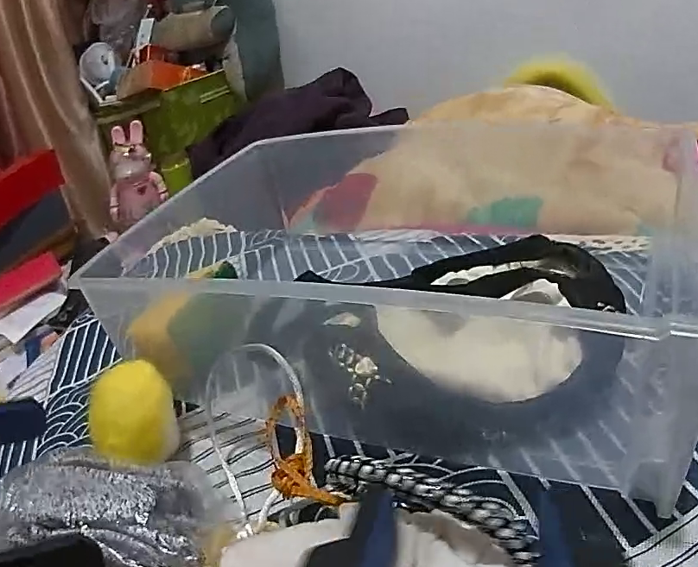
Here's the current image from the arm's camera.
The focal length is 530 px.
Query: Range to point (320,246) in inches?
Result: 13.6
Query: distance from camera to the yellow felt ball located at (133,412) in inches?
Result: 7.8
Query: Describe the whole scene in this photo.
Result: A clear plastic bin stands on a navy and white patterned cloth, with a black and white item visible in it or through its side. Around it are a fuzzy yellow object, a shiny silver fabric item, and some cords. Behind it are rumpled fabrics, a pink rabbit-eared figure, and assorted clutter against a pale wall and a curtain.
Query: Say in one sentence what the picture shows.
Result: The picture shows a transparent plastic bin on a patterned cloth, surrounded by assorted soft items and clutter in a room.
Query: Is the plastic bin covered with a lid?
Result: No, it's open.
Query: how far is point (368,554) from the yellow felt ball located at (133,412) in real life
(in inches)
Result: 5.7
